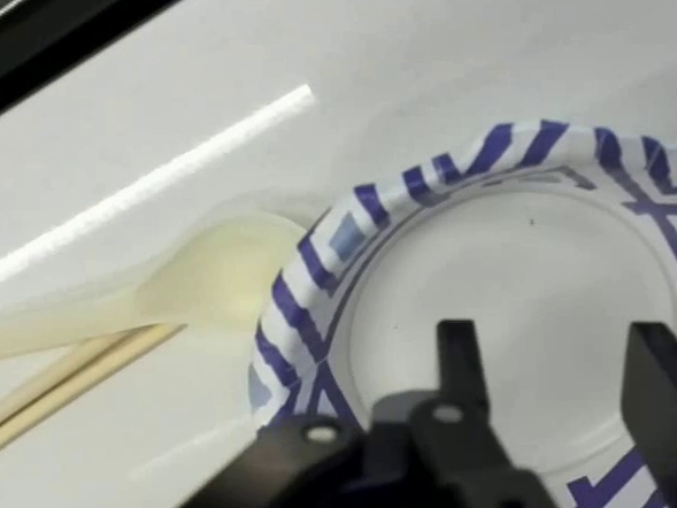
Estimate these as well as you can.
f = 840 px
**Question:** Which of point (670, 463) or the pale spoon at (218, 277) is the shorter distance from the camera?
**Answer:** Point (670, 463)

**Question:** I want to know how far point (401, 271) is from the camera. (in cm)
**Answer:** 24.0 centimeters

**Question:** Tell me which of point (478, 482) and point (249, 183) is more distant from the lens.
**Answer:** Point (249, 183)

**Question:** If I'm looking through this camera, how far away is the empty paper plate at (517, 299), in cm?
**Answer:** 24.4 centimeters

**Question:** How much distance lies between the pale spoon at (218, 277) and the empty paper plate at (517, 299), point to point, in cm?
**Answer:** 8.6 centimeters

